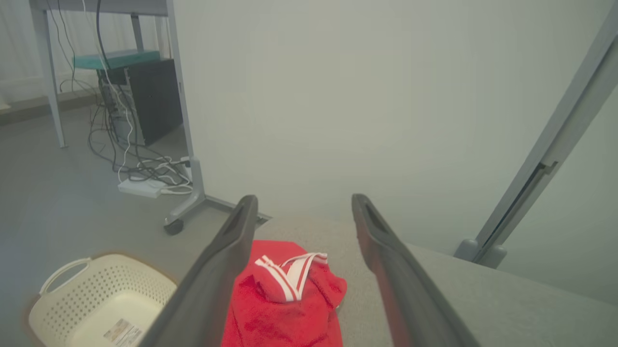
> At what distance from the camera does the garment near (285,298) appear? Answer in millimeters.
235 millimeters
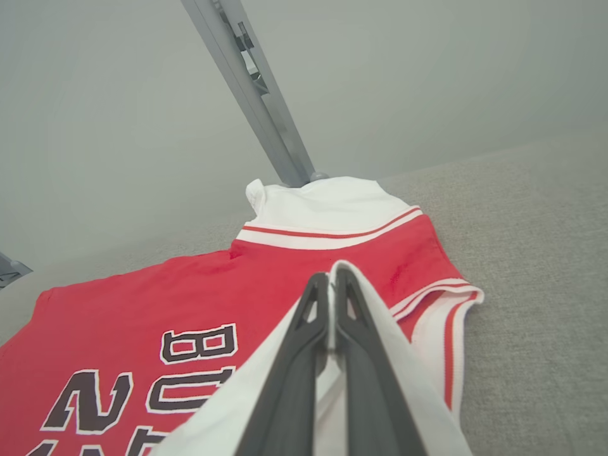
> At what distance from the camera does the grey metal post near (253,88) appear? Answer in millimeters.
533 millimeters
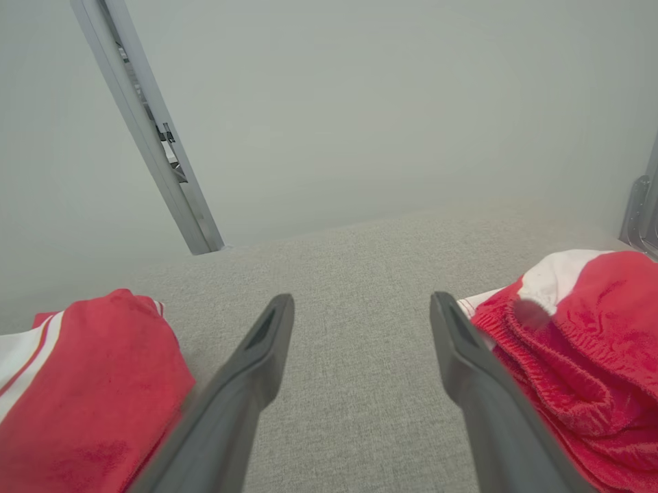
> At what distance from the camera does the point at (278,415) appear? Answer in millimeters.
209 millimeters
